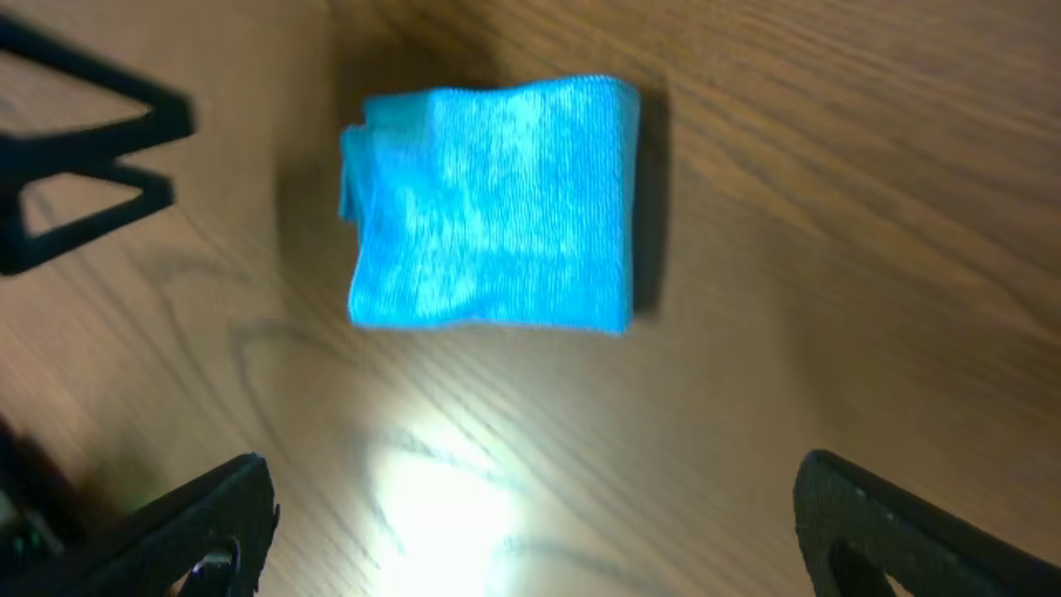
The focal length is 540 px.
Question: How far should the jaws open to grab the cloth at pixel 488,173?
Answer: 10.9 centimeters.

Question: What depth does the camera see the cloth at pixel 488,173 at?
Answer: 25.8 centimeters.

